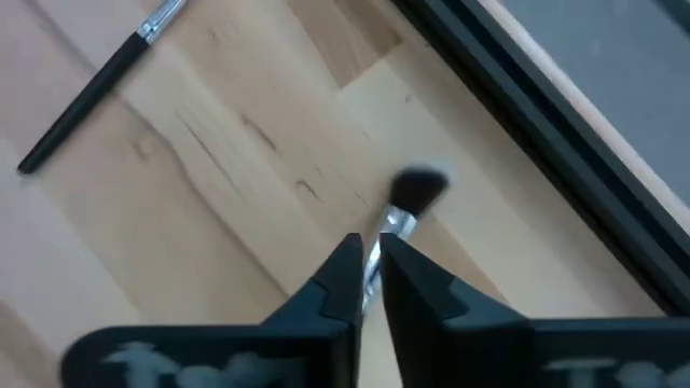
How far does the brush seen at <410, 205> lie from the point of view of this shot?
About 15.2 centimetres from the camera.
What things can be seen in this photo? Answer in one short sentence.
A dark-bristled brush, a black handle with a silver metal collar, a black gripper, a wooden surface and a black-edged grey object are in view.
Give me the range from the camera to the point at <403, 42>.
Roughly 16.8 centimetres from the viewpoint.
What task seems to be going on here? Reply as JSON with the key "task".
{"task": "picking up or putting down a brush with a gripper"}
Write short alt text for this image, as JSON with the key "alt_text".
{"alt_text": "A black gripper at a dark-bristled brush over a light wooden surface, with another black handle at the upper left"}
